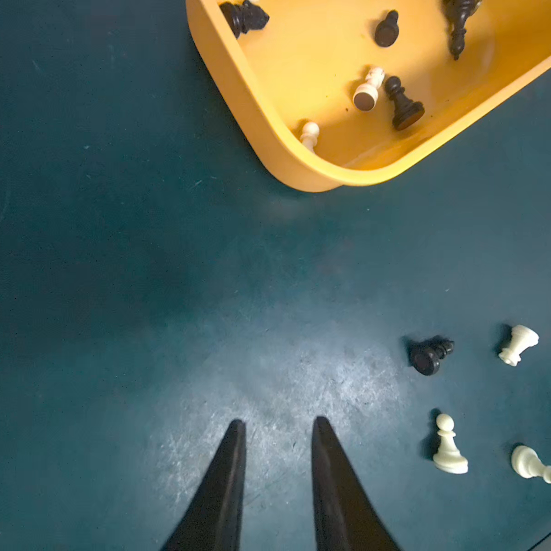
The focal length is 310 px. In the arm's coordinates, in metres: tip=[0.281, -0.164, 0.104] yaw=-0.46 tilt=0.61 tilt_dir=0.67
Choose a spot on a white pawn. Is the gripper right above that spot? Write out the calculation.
White pawn: pixel (528, 465)
Going straight down, the gripper lands at: (233, 370)
Error right in the image ≈ 0.221 m
Error up in the image ≈ -0.079 m
Image right, in the arm's axes = (cos(yaw), sin(yaw)) = (cos(-0.46), sin(-0.46)) = (0.896, -0.444)
Image up, in the arm's axes = (-sin(yaw), cos(yaw)) = (0.444, 0.896)
Move = error right × image right + error up × image up = 0.221 × (0.896, -0.444) + (-0.079) × (0.444, 0.896) = (0.163, -0.169) m
Goal = tip + move = (0.281, -0.164) + (0.163, -0.169) = (0.444, -0.333) m
Distance to move = √(0.163² + (-0.169)²) = 0.235 m
Lined up (within 0.02 m)? 0.235 ≥ 0.02, so no
